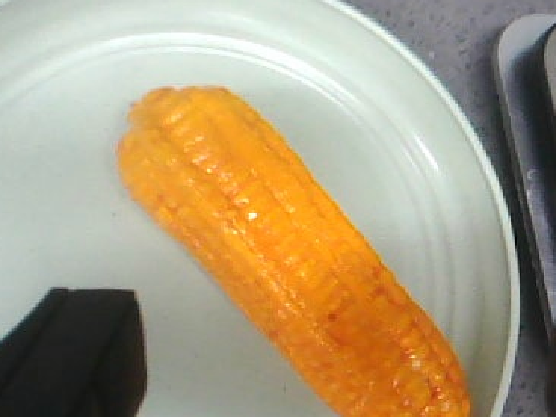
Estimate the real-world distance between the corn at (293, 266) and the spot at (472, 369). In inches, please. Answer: 3
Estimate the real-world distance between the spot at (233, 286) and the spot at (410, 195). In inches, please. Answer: 3
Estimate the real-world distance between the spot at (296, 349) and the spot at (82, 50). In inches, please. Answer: 5
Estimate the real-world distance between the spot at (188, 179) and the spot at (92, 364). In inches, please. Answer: 5
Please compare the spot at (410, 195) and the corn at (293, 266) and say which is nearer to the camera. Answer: corn at (293, 266)
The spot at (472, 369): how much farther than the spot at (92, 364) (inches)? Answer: 5
